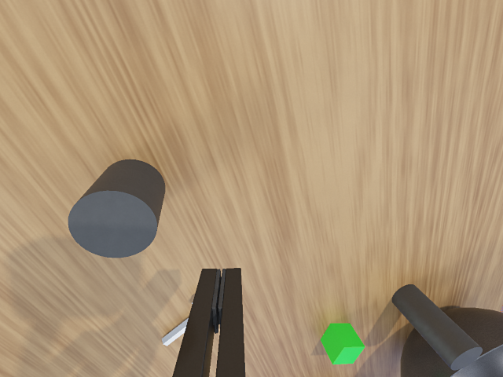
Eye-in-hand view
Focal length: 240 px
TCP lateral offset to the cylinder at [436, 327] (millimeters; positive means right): 178
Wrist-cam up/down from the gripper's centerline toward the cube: down
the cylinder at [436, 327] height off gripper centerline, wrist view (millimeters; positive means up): -129
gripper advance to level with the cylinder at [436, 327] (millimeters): 63
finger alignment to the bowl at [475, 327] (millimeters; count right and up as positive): [235, -150]
